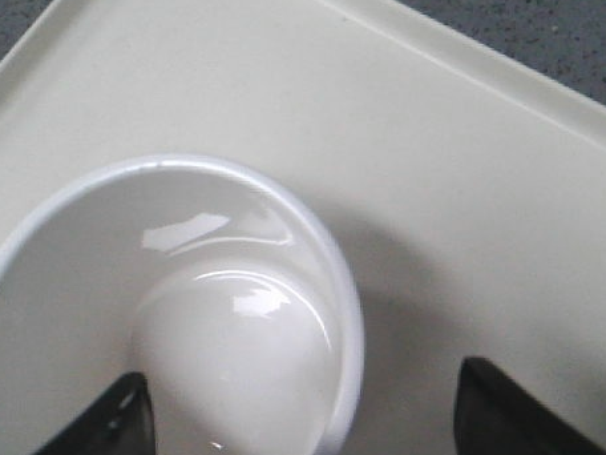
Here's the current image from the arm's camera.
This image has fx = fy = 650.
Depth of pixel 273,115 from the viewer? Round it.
26 cm
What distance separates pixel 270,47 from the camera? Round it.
27 cm
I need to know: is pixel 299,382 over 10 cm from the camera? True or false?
true
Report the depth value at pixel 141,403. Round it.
10 cm
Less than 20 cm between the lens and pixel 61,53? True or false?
false
